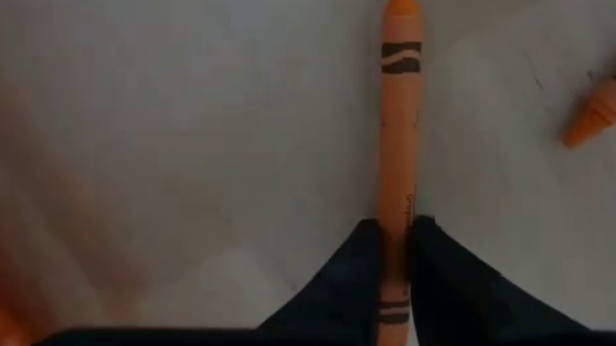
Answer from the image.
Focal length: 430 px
[request] what is distance of point (446, 132) to the camera
Measure in centimeters.
[reply] Depth: 10.2 cm.
[request] what is distance of point (607, 32) to the camera
Measure in centimeters.
[reply] Depth: 8.9 cm.
[request] what is distance of point (56, 238) to the camera
Measure in centimeters.
[reply] Depth: 12.8 cm.
[request] what is distance of point (19, 0) to the camera
Measure in centimeters.
[reply] Depth: 11.0 cm.
[request] what is distance of point (437, 3) to the camera
Measure in centimeters.
[reply] Depth: 9.4 cm.
[request] what is distance of point (572, 310) to the camera
Measure in centimeters.
[reply] Depth: 10.9 cm.
[request] Point (3, 76) is how far from the camera (centimeters)?
[reply] 11.7 cm.
[request] If you stretched a string from point (56, 238) straight to point (437, 3), how long would it be (centimeters)?
[reply] Just about 11.9 cm.
